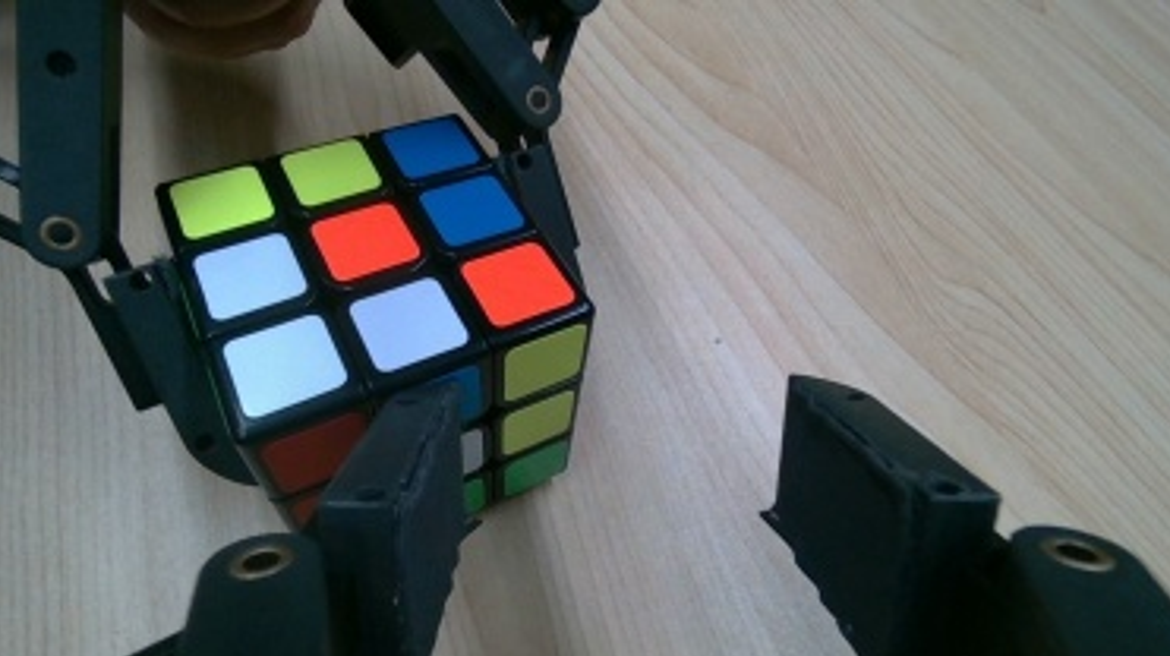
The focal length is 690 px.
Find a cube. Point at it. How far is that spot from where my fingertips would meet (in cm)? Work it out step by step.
Where the fingertips would meet: pixel (617, 431), depth: about 11.2 cm
Cube: pixel (370, 298), depth: about 9.0 cm
Forward = object depth - fingertip depth = 9.0 - 11.2 = -2.2 cm
Right of the fingertips: about -3.4 cm
Down from the fingertips: about -1.9 cm
Distance = sqrt(forward^2 + right^2 + down^2) = sqrt((-2.2)^2 + (-3.4)^2 + (-1.9)^2) = 4.5 cm
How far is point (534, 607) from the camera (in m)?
0.141
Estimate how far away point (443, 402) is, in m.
0.084
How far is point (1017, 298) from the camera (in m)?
0.203
